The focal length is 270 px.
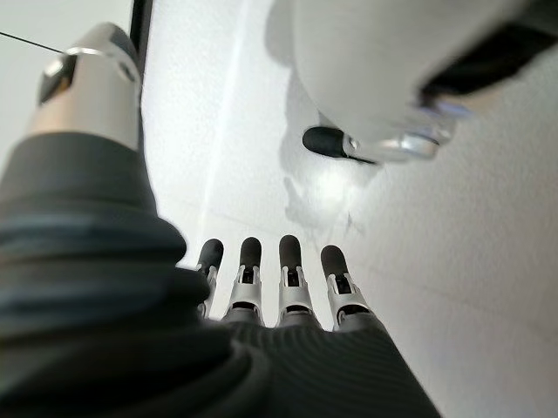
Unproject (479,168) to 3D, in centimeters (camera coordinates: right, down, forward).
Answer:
(45.7, -5.6, 58.5)

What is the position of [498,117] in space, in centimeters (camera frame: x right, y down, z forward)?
(47.7, -15.8, 56.5)

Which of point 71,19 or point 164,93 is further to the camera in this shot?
point 164,93

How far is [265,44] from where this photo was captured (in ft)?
2.069

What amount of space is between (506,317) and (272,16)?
83.8 cm

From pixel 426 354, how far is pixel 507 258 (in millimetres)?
283

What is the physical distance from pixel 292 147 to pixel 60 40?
0.487 meters

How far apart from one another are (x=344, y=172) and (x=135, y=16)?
0.594 metres

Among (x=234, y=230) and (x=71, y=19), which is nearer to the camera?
(x=71, y=19)

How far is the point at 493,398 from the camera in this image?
0.641 m

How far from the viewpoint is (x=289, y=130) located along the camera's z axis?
0.646 metres

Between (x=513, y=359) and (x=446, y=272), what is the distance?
0.790 feet

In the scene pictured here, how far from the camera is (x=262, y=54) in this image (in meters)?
0.635

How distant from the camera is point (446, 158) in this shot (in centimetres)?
59.4

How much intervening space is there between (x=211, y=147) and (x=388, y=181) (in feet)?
1.406

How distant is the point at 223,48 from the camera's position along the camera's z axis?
2.142 feet

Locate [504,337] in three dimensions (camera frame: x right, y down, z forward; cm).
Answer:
(53.8, 31.3, 62.2)

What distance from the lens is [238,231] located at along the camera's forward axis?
70.6cm

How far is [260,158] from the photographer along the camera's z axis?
0.670 m

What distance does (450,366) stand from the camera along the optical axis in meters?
0.652
